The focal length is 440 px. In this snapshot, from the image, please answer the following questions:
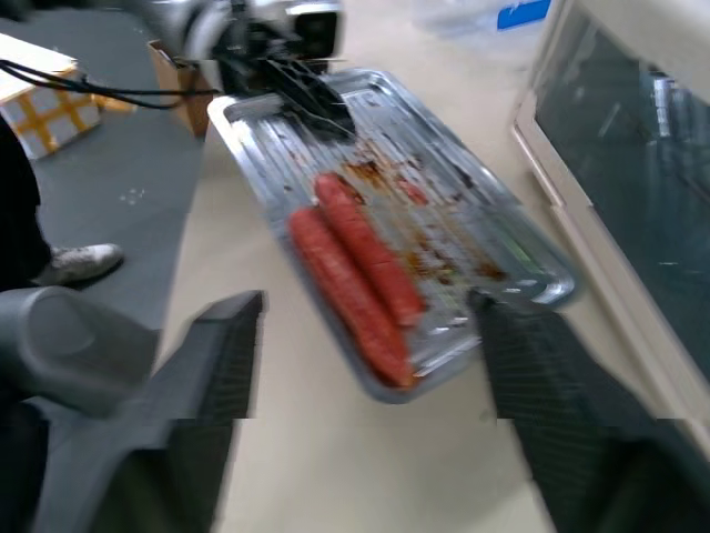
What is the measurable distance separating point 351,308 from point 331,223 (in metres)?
0.051

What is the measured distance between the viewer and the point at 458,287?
0.753ft

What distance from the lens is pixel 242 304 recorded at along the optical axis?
89 mm

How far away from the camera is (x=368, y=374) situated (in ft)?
0.623

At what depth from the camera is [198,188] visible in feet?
0.985

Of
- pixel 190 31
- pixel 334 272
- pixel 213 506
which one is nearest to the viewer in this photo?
pixel 213 506

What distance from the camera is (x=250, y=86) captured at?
299mm

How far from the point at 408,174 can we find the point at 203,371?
0.757 feet

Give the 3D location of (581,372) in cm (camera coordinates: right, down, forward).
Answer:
(3.5, 1.6, 6.5)

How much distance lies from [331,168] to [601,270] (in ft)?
0.579

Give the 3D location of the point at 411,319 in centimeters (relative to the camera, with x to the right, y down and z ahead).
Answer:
(2.9, 2.5, 20.3)

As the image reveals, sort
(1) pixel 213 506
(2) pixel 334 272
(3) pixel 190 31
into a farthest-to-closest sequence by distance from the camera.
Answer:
(3) pixel 190 31 > (2) pixel 334 272 > (1) pixel 213 506

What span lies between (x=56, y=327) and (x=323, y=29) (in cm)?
30.9

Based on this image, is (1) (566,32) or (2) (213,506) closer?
(2) (213,506)

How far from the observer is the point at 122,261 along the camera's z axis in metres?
0.947

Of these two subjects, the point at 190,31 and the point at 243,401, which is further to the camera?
the point at 190,31

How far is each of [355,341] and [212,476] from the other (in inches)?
5.20

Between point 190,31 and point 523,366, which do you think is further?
point 190,31

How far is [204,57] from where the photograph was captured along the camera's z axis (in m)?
0.299

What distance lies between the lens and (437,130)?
0.302m

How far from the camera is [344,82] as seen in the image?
322mm

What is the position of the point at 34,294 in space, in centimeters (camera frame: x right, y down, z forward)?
(-25.2, 2.3, 34.7)

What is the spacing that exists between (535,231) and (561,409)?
0.205 m
